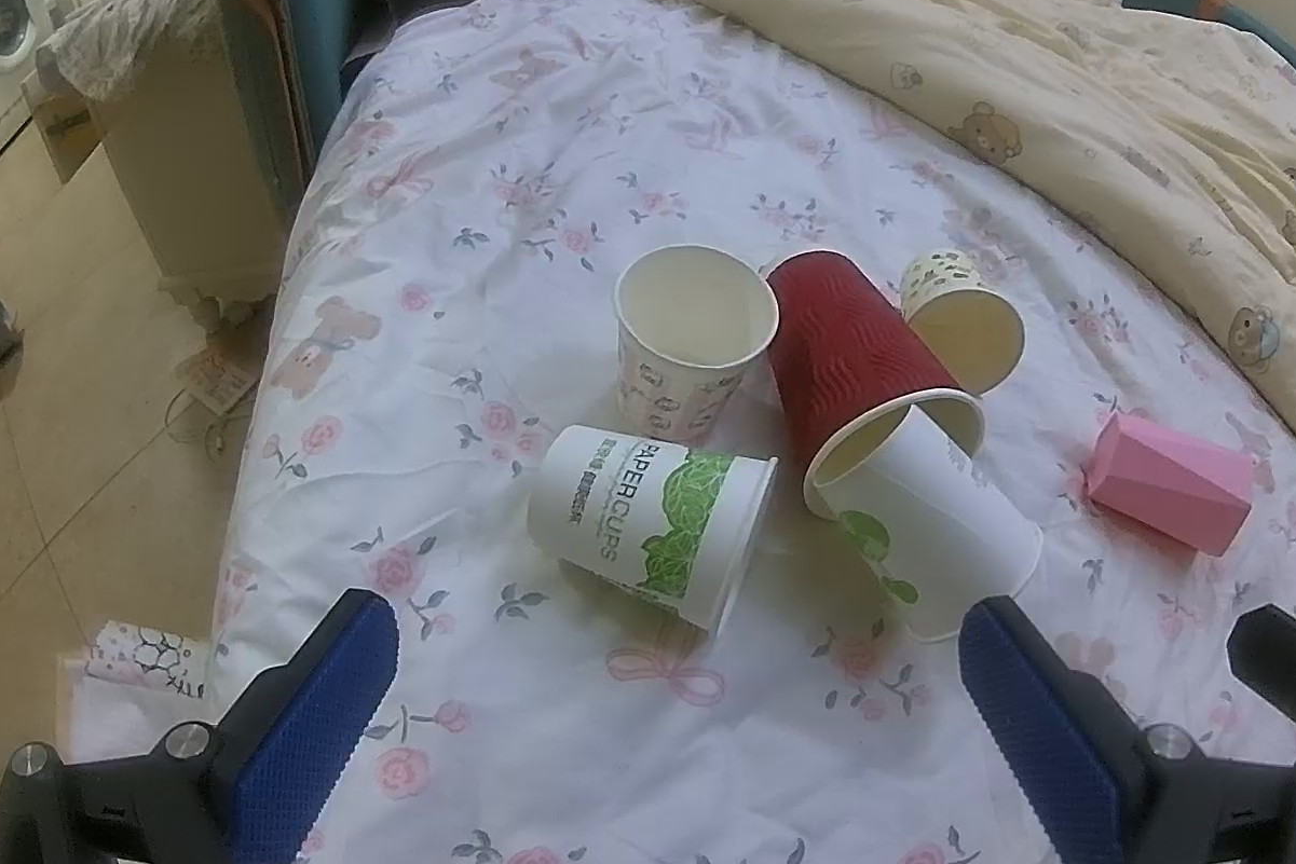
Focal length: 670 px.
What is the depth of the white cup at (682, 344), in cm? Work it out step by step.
Actual size ~ 6.1 cm
Edge pixels: (619, 344), (767, 344)
Size in the image = 767 - 619 = 148 px
Distance from the camera = focal length * actual size / size in the image = 670 * 6.1 / 148 = 27.6 cm
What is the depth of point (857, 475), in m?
0.239
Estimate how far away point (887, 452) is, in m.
0.234
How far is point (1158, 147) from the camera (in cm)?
49.2
